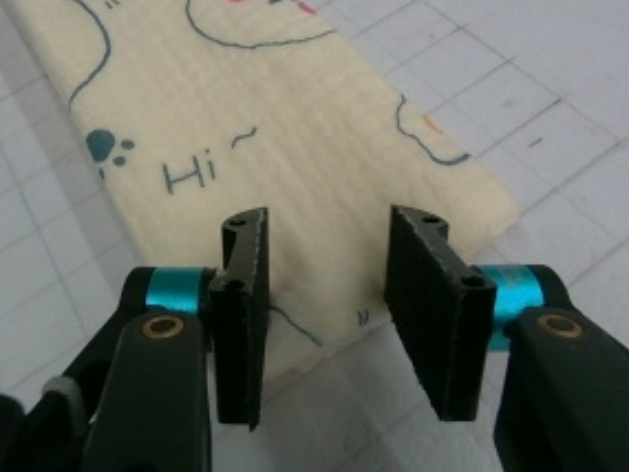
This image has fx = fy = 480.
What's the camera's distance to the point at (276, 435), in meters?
It's 0.103 meters away.

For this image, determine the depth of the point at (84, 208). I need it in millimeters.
Its depth is about 133 millimeters.

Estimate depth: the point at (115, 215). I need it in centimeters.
Somewhere near 13.0 centimeters.

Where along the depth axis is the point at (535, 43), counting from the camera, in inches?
Looks like 5.9 inches.

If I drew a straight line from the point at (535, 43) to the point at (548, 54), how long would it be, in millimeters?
approx 6 millimeters

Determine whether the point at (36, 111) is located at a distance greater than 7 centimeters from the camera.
yes

